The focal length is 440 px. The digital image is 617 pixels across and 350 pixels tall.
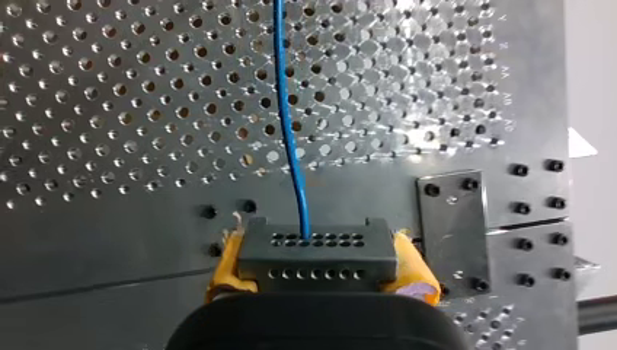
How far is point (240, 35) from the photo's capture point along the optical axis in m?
0.316

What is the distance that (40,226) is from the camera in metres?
0.319

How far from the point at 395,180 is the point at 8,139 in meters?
0.281

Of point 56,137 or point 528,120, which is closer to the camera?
point 56,137

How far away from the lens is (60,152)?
0.313 metres

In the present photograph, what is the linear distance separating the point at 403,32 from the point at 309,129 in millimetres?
98

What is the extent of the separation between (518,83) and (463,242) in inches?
5.06

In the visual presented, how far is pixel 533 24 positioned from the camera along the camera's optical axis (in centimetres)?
33.0

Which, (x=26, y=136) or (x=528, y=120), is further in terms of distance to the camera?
(x=528, y=120)

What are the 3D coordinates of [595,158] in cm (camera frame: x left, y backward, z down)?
(-24.6, -37.8, -2.5)

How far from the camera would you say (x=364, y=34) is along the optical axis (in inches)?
12.63

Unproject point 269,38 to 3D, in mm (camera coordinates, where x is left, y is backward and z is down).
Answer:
(29, -314, -106)

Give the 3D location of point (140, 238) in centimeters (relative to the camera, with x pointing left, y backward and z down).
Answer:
(12.6, -32.7, 3.8)

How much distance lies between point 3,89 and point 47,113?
3.2 centimetres

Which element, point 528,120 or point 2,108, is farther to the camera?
point 528,120

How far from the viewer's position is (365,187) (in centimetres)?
33.6

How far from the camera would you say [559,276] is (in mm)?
358

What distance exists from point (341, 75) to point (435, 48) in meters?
0.073

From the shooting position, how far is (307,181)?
0.332 metres

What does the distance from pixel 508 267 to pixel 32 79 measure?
1.256 feet

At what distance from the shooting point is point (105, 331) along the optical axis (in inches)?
13.17
